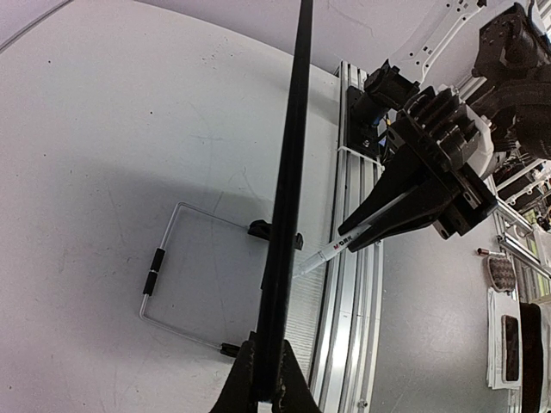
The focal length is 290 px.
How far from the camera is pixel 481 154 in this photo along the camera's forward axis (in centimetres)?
14.3

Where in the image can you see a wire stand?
(172, 267)

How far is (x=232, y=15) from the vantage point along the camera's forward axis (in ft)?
1.958

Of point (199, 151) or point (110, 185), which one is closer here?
point (110, 185)

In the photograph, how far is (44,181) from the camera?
1.005 ft

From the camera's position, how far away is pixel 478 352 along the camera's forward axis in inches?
16.03

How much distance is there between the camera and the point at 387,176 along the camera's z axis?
0.193 metres

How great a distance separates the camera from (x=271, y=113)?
1.652 ft

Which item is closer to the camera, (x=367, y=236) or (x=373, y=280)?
(x=367, y=236)

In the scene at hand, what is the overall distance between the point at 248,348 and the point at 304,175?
39.2 centimetres

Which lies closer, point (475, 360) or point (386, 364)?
point (386, 364)

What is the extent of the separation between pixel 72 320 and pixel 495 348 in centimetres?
71.6

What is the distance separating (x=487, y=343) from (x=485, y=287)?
0.123 meters

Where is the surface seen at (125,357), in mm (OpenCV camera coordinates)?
(-152, 166, 255)

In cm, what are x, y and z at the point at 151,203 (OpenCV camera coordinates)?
(-14.6, 0.3, 35.0)

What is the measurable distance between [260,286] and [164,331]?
127mm

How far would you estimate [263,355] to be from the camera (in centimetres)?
6.8

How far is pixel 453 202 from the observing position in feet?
0.590
